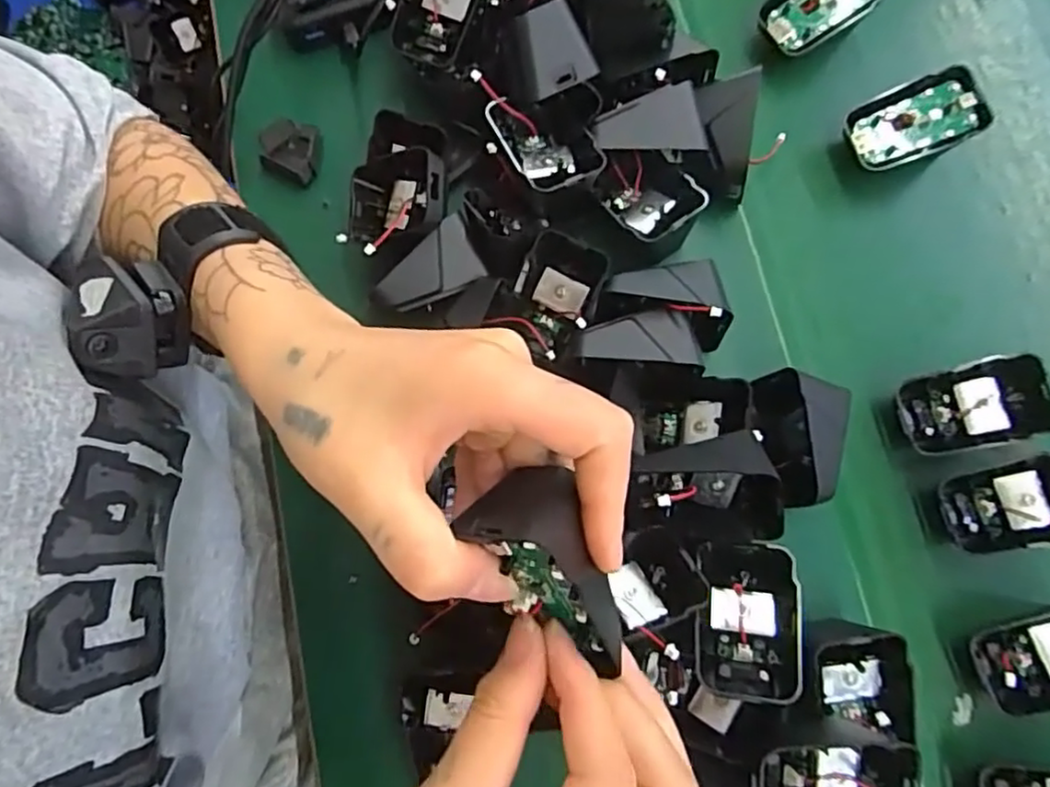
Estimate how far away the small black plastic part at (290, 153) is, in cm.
40.6
